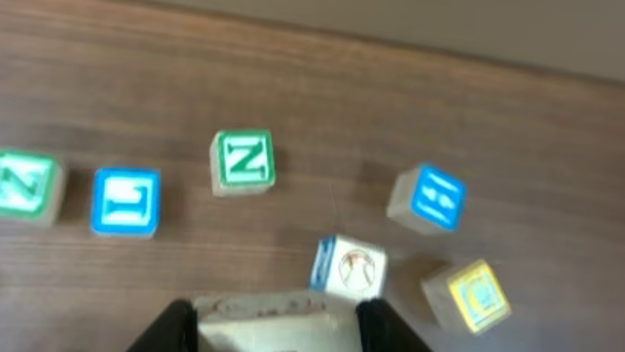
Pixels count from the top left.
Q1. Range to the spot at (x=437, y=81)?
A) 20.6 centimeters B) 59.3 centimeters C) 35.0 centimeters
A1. C) 35.0 centimeters

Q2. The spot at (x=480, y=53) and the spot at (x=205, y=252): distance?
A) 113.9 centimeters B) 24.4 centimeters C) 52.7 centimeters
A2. B) 24.4 centimeters

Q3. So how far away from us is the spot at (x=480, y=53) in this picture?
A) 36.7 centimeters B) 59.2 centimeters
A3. A) 36.7 centimeters

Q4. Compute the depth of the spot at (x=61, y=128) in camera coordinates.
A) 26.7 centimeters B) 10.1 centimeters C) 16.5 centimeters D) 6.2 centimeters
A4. A) 26.7 centimeters

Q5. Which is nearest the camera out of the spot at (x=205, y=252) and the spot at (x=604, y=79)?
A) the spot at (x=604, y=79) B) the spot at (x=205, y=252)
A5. B) the spot at (x=205, y=252)

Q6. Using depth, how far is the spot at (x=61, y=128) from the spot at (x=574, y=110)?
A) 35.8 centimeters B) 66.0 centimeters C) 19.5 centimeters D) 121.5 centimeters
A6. A) 35.8 centimeters

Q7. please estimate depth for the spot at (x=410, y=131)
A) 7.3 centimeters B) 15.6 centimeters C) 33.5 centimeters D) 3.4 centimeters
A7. C) 33.5 centimeters

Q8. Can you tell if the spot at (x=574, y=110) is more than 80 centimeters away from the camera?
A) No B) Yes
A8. A) No

